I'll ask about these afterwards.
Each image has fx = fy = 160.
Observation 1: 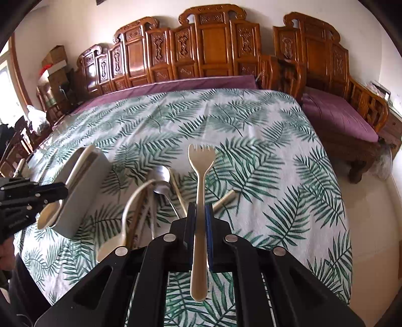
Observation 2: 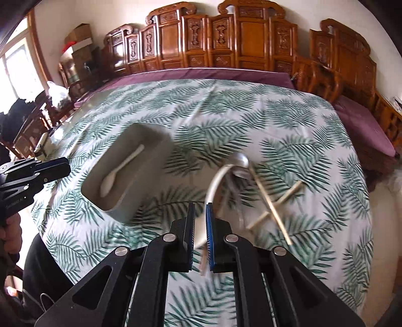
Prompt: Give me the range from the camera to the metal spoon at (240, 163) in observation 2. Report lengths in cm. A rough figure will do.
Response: The depth of the metal spoon at (240, 163) in observation 2 is 28 cm.

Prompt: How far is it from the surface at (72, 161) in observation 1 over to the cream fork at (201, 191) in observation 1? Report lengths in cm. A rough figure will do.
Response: The direct distance between the surface at (72, 161) in observation 1 and the cream fork at (201, 191) in observation 1 works out to 37 cm.

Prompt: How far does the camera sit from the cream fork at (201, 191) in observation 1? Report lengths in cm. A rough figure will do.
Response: Measured from the camera, the cream fork at (201, 191) in observation 1 is 14 cm away.

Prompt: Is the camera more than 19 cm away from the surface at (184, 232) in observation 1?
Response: No.

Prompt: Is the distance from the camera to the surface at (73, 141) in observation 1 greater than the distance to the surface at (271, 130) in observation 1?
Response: Yes.

